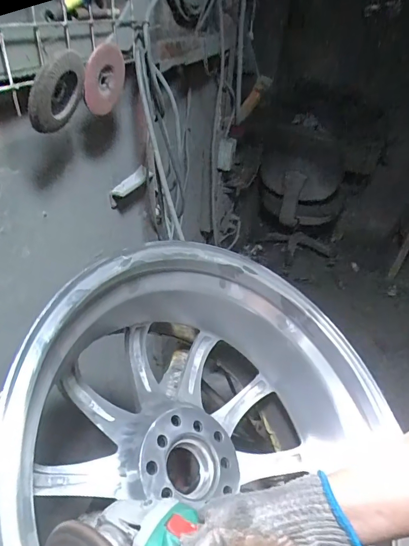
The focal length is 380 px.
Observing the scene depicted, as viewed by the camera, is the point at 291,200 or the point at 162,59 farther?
the point at 291,200

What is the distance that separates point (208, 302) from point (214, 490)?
24.3 centimetres

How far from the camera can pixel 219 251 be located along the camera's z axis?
52.5cm

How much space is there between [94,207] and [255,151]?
958 mm

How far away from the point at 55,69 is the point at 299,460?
0.600m

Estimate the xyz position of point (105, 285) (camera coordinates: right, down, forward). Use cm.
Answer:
(-10.8, 1.4, 41.2)

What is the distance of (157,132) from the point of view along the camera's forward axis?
0.740 metres

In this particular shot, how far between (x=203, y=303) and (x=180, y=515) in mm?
273

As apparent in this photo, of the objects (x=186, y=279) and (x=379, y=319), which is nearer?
(x=186, y=279)

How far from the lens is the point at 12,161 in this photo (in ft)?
1.625

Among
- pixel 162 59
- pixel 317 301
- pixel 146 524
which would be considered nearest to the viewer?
pixel 146 524

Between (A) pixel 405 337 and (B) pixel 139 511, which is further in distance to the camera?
(A) pixel 405 337

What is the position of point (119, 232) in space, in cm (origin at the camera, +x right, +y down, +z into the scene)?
(-17.4, -8.3, 77.6)

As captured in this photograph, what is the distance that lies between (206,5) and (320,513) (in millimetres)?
1250

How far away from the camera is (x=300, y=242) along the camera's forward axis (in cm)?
202.7

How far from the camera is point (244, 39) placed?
121.7 cm

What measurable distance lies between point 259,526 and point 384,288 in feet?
5.632

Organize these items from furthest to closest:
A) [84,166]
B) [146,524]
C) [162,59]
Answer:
[162,59], [84,166], [146,524]

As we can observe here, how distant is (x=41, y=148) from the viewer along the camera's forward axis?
20.76 inches

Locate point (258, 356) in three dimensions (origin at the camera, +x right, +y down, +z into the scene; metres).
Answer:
(0.086, 0.133, 0.610)

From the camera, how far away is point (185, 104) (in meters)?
1.036

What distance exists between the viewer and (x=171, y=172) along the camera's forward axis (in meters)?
0.808

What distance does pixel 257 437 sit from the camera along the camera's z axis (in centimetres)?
87.7
